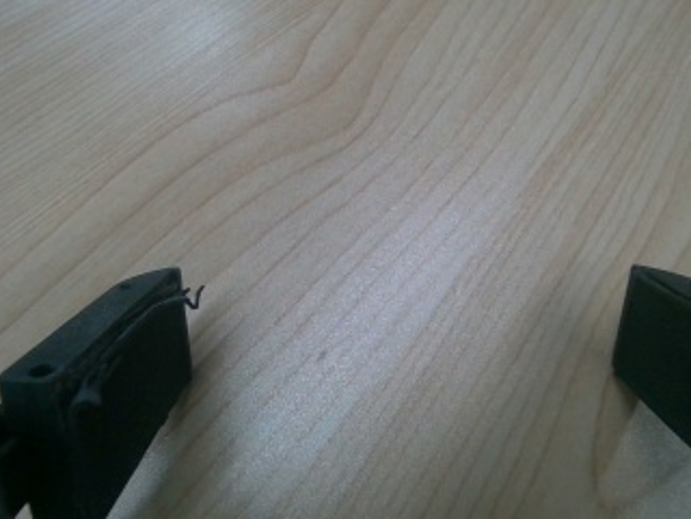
Operator: Find the depth of the surface at x=545, y=342. Tell me briefly.
Robot: 3.9 inches.
Operator: Please tell me the depth of the surface at x=184, y=72 as seen from the camera. Tell me briefly.
Robot: Around 5.4 inches.
Operator: What's the camera depth reading for the surface at x=85, y=230? Tell me briefly.
Robot: 4.5 inches or so.
